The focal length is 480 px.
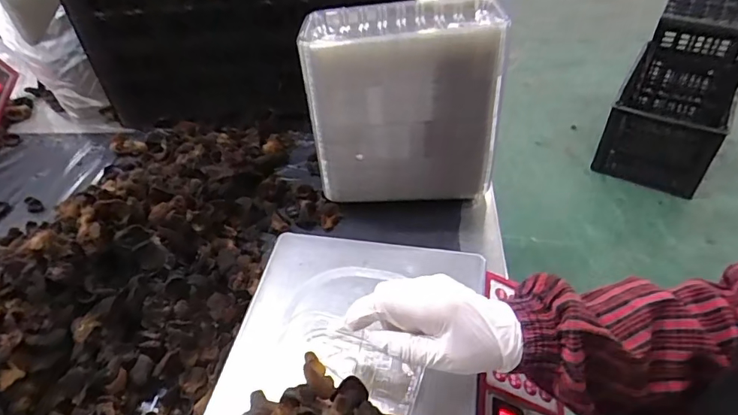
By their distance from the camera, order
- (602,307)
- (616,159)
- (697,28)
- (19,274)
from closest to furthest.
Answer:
(602,307), (19,274), (697,28), (616,159)

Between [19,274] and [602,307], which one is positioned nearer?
[602,307]

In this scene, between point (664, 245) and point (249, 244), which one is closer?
point (249, 244)

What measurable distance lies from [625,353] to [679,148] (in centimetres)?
185.7

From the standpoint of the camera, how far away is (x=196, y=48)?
86.1 centimetres

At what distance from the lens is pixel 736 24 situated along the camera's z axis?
1742 mm

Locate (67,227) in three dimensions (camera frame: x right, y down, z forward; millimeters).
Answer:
(-369, 25, 583)

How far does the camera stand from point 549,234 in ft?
5.976

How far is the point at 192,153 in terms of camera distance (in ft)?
2.455

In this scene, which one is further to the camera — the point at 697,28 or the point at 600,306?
the point at 697,28

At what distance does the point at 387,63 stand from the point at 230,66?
424mm

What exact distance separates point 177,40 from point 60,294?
1.628 feet

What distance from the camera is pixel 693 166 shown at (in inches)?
73.15

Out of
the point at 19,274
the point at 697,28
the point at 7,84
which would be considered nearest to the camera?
the point at 19,274

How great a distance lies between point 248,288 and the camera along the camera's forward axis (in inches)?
23.25

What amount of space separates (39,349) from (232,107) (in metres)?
0.563

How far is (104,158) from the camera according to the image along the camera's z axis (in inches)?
33.98

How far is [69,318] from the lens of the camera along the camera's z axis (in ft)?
1.742

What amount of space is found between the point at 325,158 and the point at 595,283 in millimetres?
1440

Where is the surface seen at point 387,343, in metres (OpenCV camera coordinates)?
(0.013, 0.096, 0.338)

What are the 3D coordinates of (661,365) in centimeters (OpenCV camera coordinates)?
(21.6, 11.7, 35.6)

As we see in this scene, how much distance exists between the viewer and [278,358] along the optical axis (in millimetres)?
451

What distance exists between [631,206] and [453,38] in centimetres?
161.3
